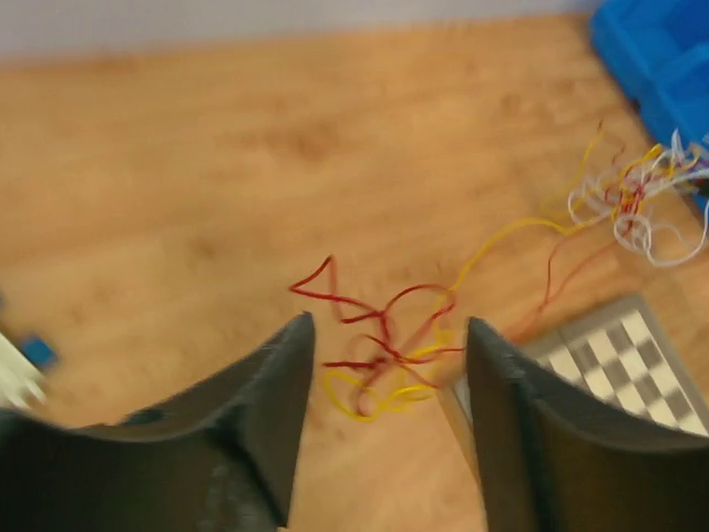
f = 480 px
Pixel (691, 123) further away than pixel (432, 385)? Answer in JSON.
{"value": true}
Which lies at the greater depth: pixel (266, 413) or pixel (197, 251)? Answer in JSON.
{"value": "pixel (197, 251)"}
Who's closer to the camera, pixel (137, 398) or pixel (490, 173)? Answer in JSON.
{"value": "pixel (137, 398)"}
